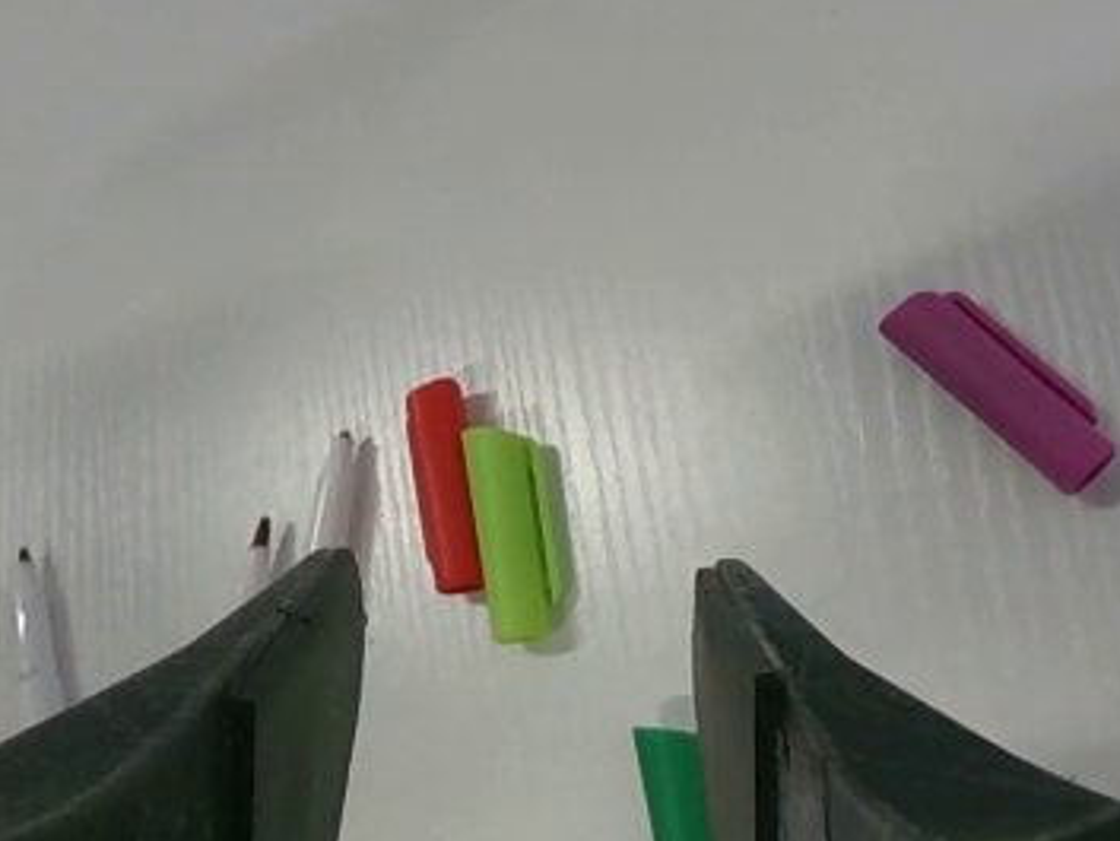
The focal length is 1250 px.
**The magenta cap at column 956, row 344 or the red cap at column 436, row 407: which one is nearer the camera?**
The magenta cap

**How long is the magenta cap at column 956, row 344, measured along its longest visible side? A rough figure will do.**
About 4 centimetres

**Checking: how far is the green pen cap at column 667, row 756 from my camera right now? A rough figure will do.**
About 21 centimetres

